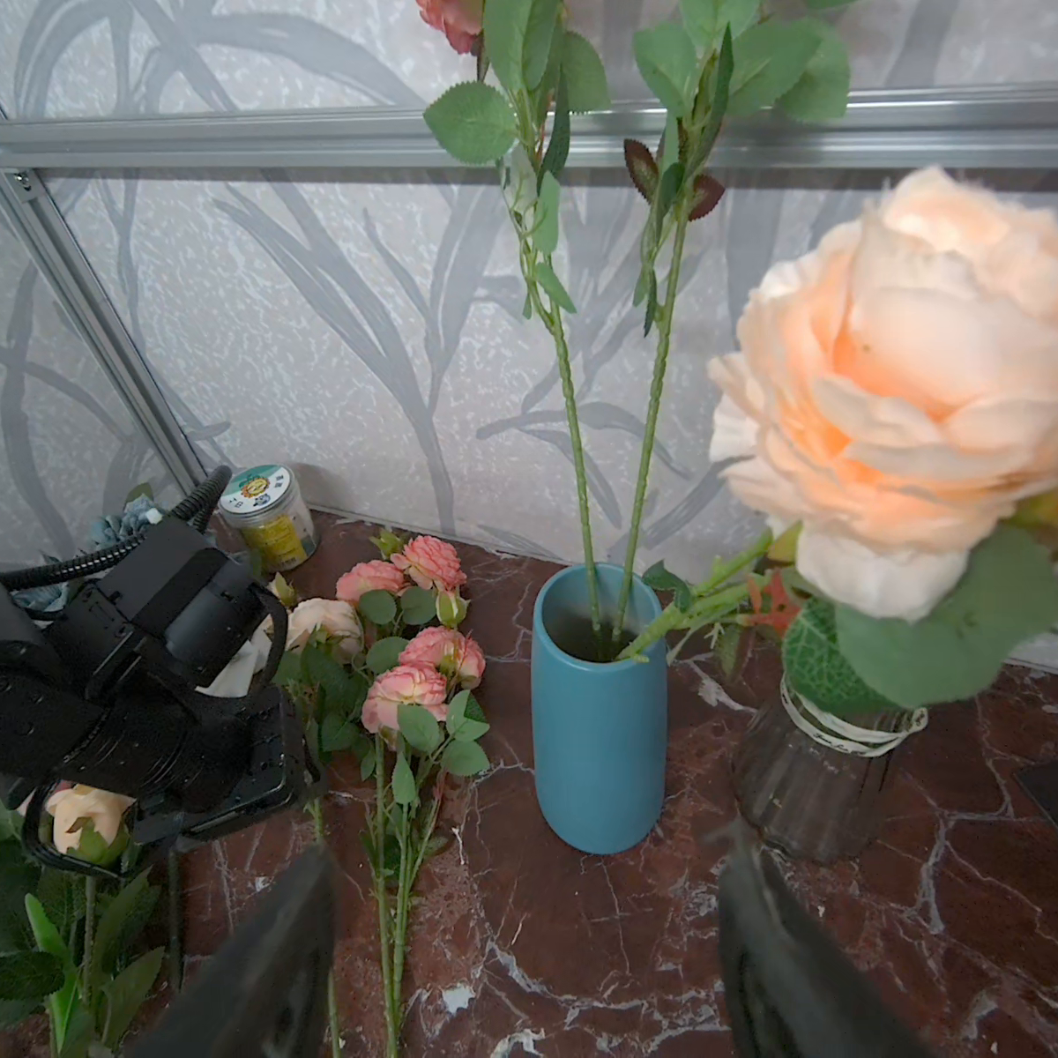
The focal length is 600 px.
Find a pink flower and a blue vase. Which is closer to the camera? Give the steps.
Pink flower: pixel (415, 685), depth ≈ 49.0 cm
Blue vase: pixel (598, 707), depth ≈ 32.3 cm
Depths: 32.3 < 49.0
Closer to the camera: blue vase
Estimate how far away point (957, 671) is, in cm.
11.1
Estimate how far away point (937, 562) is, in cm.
10.7
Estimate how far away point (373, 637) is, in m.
0.572
